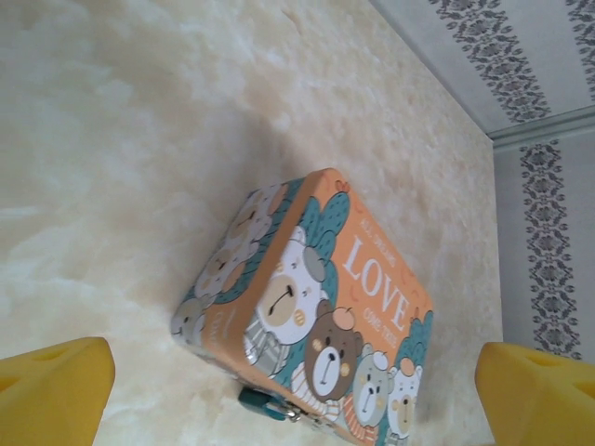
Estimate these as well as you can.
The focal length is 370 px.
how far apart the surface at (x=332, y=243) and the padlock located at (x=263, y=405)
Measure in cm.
Roughly 11.3 cm in a straight line.
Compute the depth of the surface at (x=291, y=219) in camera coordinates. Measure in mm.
207 mm or so.
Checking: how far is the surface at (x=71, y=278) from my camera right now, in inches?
The surface at (x=71, y=278) sits about 7.2 in away.
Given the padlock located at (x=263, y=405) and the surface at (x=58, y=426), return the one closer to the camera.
The surface at (x=58, y=426), by the look of it.
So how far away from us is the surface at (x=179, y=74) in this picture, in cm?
The surface at (x=179, y=74) sits about 24.1 cm away.
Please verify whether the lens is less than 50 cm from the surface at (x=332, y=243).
Yes.
